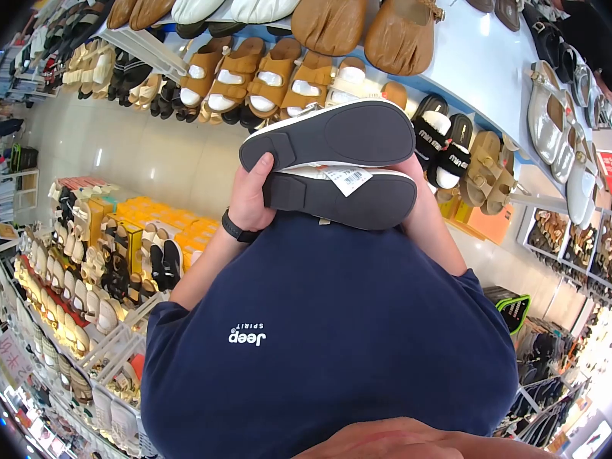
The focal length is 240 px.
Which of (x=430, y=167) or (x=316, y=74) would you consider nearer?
(x=316, y=74)

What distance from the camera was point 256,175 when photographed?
0.936 ft

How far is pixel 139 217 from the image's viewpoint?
4.315ft

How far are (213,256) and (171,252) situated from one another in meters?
0.861

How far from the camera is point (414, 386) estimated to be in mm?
147

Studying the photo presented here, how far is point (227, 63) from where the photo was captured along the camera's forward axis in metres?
0.463

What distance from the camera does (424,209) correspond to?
1.094 feet

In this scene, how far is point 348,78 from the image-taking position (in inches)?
18.32

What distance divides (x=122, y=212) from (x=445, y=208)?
81.63 inches

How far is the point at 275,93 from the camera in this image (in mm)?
512

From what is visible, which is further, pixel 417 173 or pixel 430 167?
pixel 430 167

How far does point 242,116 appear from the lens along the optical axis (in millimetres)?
863

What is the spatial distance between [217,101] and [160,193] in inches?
61.57

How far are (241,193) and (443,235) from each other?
33.0 centimetres

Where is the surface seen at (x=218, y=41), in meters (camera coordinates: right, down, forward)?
(-0.261, -0.555, 0.491)

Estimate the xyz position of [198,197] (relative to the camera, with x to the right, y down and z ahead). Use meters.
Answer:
(-0.853, -0.257, 1.711)

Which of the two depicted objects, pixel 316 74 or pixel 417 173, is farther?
pixel 316 74

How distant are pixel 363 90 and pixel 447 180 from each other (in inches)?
12.91

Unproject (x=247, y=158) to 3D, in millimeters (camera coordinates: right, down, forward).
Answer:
(-75, -92, 287)

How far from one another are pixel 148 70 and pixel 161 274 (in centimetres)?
91.4

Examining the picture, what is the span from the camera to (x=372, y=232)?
0.334 m
